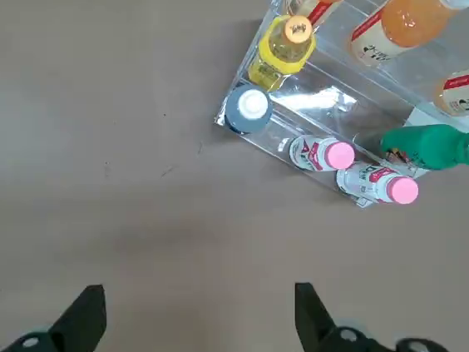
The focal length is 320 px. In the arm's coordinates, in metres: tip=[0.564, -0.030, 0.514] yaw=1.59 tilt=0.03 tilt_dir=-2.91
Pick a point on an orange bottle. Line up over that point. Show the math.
Orange bottle: pixel (406, 13)
Where the gripper would land: (219, 179)
Gap right in the image ~ 0.192 m
Gap up in the image ~ 0.197 m
Image right, in the arm's axes = (cos(yaw), sin(yaw)) = (cos(1.59), sin(1.59)) = (-0.019, 1.000)
Image up, in the arm's axes = (-sin(yaw), cos(yaw)) = (-1.000, -0.019)
Move = gap right * image right + gap up * image up = 0.192 * (-0.019, 1.000) + 0.197 * (-1.000, -0.019) = (-0.201, 0.188) m
Target = tip + move = (0.564, -0.030) + (-0.201, 0.188) = (0.363, 0.158) m
Distance to move = sqrt((-0.201)**2 + 0.188**2) = 0.275 m
Lined up already (within 0.02 m)? 0.275 >= 0.02, so no
